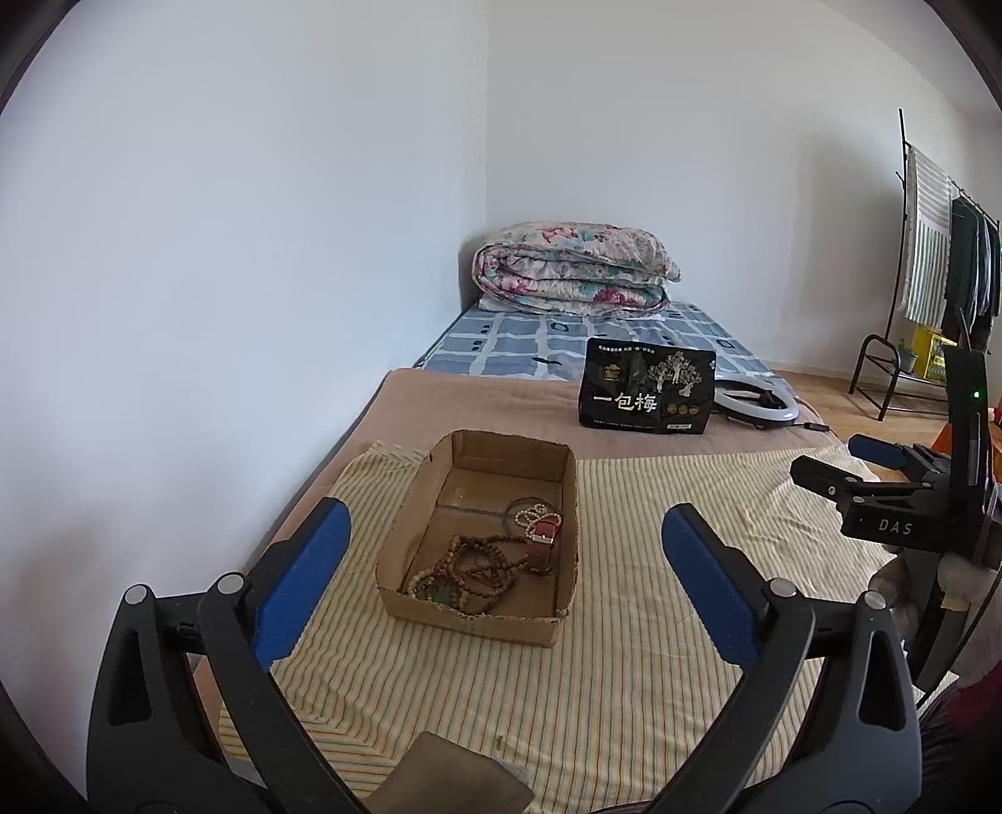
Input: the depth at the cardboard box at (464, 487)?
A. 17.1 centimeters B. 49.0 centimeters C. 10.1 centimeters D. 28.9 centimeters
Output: B.
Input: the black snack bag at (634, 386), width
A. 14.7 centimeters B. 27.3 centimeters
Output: A.
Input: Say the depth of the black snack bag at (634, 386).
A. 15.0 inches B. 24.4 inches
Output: B.
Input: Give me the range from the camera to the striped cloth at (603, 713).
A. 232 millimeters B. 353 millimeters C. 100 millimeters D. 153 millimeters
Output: A.
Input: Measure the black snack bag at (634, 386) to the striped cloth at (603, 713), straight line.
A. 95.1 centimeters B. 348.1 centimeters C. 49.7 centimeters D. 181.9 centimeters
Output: C.
